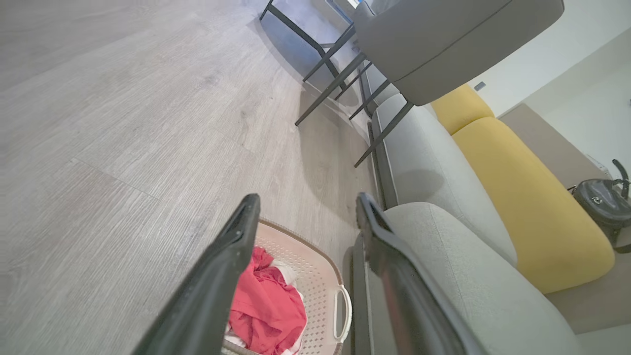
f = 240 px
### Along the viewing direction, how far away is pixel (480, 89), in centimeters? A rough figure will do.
243 cm

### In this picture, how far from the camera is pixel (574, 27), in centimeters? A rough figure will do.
193 cm

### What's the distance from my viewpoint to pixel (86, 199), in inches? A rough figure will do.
18 in

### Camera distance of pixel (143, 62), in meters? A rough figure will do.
0.73 m

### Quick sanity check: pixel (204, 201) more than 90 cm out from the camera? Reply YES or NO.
NO

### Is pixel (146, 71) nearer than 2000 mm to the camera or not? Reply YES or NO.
YES

